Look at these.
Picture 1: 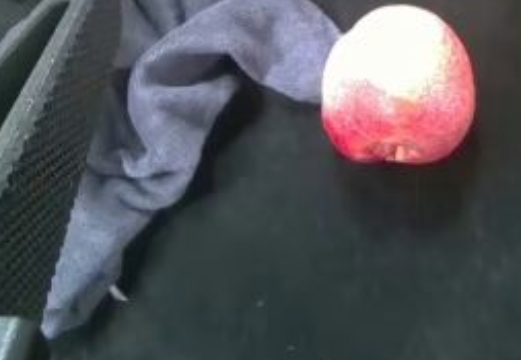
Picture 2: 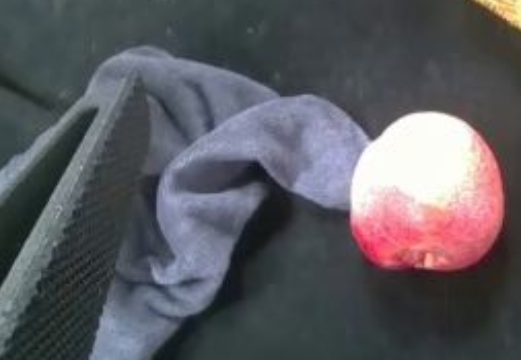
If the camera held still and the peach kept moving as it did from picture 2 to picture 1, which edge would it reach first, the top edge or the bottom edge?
the top edge

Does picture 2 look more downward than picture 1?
no

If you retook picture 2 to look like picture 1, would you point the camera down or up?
down

